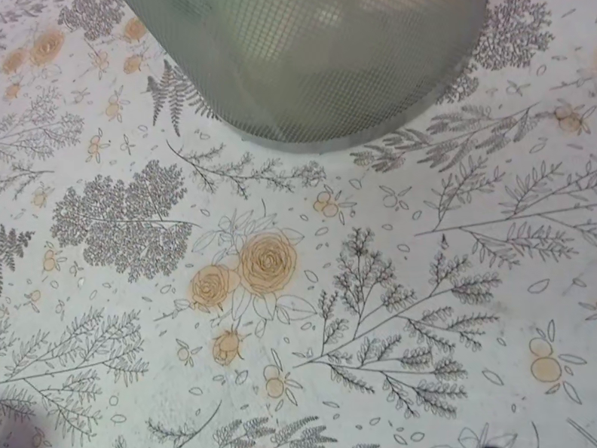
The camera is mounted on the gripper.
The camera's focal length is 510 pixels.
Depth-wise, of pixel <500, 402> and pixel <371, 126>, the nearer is pixel <500, 402>.
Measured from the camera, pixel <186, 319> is 13 inches away.
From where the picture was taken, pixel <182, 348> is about 13 inches away.
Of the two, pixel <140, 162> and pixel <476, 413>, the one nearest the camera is pixel <476, 413>.
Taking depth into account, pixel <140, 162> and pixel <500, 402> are 11 inches apart.
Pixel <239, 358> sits 12 inches from the camera.
